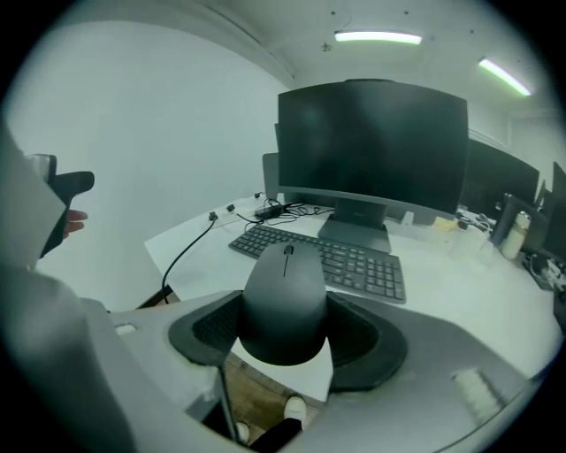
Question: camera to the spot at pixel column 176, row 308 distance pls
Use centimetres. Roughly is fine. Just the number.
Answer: 6

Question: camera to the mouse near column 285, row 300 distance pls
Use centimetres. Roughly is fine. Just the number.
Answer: 9

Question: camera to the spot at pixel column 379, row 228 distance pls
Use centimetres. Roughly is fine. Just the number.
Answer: 39

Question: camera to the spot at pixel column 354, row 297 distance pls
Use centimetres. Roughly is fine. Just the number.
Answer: 8

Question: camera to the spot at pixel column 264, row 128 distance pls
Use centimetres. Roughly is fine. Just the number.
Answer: 173

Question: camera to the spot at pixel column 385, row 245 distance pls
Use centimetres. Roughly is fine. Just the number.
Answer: 31

